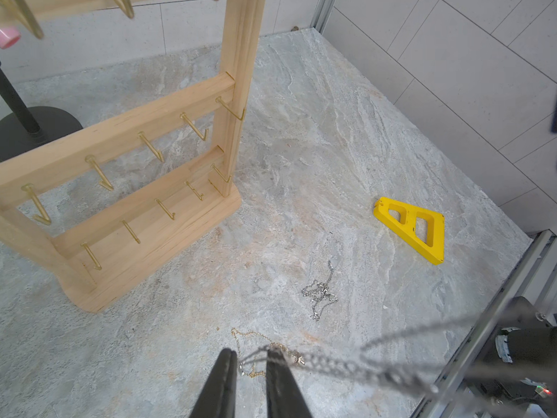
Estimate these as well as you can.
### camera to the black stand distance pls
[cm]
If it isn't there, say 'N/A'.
roughly 30.7 centimetres

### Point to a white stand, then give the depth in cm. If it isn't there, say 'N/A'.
N/A

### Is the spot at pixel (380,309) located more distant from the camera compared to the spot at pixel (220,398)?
yes

